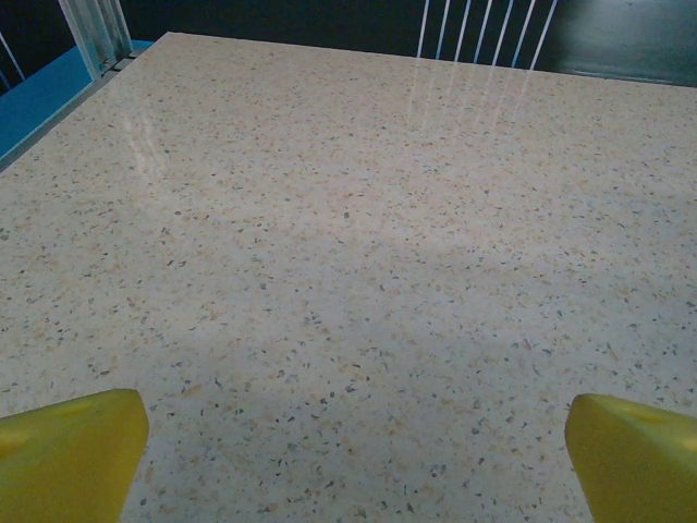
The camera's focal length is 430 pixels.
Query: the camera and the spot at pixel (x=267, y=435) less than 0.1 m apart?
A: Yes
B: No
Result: B
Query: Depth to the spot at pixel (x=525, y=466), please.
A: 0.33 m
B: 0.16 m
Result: B
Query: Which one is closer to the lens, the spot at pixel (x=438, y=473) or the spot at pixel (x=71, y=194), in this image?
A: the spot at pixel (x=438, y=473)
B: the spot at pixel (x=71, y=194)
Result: A
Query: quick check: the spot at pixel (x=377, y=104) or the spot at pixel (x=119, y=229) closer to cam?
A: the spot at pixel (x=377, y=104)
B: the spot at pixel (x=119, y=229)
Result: B
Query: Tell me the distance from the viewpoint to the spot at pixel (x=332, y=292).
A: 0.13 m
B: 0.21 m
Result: B
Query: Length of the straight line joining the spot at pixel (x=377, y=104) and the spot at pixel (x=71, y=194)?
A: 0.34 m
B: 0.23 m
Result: B
